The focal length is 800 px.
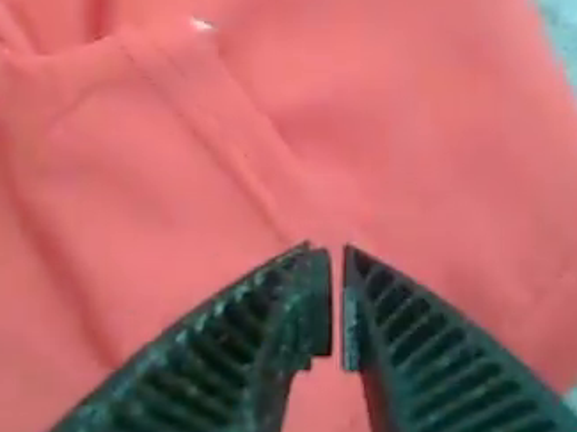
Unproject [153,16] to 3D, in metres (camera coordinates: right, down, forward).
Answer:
(-0.031, -0.047, 0.191)

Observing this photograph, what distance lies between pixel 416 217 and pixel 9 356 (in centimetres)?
10.6

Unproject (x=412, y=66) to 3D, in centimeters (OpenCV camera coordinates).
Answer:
(3.1, -3.7, 19.7)

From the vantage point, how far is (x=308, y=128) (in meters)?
0.20

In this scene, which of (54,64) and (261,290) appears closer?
(261,290)

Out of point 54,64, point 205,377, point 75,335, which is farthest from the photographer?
point 75,335

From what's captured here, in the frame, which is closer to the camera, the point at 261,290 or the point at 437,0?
the point at 261,290

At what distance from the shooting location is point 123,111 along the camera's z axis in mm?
191

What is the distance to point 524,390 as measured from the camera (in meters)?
0.10

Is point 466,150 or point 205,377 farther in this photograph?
point 466,150

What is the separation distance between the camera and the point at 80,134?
0.626 feet

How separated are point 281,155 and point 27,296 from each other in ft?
0.23

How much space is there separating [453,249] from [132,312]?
80mm

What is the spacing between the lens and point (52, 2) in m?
0.19

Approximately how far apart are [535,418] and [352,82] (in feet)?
0.39

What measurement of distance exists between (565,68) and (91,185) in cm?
13.1

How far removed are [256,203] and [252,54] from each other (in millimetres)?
36

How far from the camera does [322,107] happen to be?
0.20 metres

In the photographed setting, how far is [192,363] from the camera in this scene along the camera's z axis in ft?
0.34

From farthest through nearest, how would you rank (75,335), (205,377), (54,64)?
1. (75,335)
2. (54,64)
3. (205,377)

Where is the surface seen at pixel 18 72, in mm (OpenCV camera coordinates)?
(-60, -33, 188)

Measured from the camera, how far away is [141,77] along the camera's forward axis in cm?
18.9

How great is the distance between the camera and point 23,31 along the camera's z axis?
0.19 metres
